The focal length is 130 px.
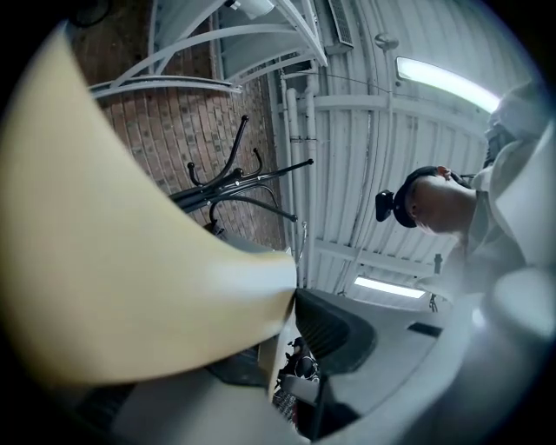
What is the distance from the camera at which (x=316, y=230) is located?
2126mm

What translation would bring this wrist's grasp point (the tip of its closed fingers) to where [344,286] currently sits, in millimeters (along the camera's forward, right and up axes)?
(2375, 1367, -1274)

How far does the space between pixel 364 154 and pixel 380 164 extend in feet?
0.701

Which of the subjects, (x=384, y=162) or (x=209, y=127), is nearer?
(x=209, y=127)

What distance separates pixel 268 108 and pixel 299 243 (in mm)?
1751

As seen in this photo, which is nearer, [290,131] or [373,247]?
[290,131]

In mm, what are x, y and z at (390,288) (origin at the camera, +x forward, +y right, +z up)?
(1506, 1659, -973)

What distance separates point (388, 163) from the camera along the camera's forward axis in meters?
1.138

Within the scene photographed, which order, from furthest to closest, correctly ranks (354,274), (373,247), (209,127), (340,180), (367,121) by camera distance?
(354,274), (373,247), (340,180), (367,121), (209,127)

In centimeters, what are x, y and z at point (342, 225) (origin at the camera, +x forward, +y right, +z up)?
(184.8, 93.6, -1.9)

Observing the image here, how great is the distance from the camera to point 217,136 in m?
0.735

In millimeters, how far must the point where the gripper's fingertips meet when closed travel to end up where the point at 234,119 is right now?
1147

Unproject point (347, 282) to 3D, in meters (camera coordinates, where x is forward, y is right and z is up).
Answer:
(2.393, 1.374, -1.185)

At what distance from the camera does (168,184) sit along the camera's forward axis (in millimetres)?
558

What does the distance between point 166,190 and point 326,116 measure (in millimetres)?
1666

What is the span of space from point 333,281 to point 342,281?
211 millimetres

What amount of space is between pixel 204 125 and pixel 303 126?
976 mm

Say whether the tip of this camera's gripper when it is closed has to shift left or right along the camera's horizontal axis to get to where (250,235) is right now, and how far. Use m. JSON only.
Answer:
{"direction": "left", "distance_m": 0.297}

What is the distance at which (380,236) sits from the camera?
1616 millimetres

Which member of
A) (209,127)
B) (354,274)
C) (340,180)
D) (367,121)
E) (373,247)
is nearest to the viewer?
(209,127)

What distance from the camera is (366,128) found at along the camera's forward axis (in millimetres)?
1075

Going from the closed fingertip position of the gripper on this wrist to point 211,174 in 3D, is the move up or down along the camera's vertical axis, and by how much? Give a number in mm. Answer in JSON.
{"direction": "up", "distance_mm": 384}

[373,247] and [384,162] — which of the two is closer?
[384,162]

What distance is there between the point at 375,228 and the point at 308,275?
4.384 feet

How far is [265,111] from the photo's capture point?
3.449 ft

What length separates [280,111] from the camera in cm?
122.4

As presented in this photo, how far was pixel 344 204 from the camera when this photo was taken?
5.491 ft
